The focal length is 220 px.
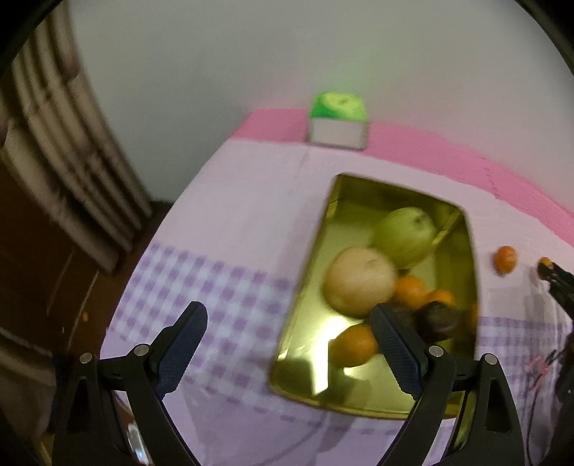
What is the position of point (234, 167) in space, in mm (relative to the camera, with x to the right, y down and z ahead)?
(-85, -119, 332)

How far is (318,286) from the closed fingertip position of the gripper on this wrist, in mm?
93

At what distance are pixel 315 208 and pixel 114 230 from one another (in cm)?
90.8

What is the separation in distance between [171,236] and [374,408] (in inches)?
12.06

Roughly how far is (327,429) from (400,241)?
0.185 meters

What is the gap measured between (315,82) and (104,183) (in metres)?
0.849

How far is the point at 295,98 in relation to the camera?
0.410 metres

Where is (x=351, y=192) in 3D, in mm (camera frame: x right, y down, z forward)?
(78, -61, 259)

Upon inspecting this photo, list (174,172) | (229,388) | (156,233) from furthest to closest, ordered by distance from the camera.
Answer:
1. (174,172)
2. (156,233)
3. (229,388)

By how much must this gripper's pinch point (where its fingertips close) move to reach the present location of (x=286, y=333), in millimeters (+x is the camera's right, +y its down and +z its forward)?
(0, 32, 22)

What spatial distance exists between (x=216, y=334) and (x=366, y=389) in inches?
6.01

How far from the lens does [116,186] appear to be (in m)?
0.709

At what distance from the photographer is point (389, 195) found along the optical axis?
0.241 meters

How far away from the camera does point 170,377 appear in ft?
0.210

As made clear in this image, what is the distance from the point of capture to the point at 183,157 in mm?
654

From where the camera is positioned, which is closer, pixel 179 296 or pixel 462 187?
pixel 179 296

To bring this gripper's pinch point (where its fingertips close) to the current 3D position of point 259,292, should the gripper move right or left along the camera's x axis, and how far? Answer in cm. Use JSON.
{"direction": "left", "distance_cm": 2.9}

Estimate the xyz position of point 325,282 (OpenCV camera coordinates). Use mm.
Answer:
(34, 36, 195)

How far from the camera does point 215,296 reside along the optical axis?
21.8 centimetres

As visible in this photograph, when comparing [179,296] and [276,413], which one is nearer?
[276,413]

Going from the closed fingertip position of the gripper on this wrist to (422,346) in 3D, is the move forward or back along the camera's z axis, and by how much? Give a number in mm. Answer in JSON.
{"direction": "back", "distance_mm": 61}

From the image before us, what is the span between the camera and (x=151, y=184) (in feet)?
2.742

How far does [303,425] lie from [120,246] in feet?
3.430

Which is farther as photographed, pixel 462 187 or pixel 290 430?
pixel 462 187

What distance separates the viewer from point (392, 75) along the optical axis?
0.989ft

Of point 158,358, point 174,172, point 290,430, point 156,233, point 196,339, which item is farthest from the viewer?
point 174,172

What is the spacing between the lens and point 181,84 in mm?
417
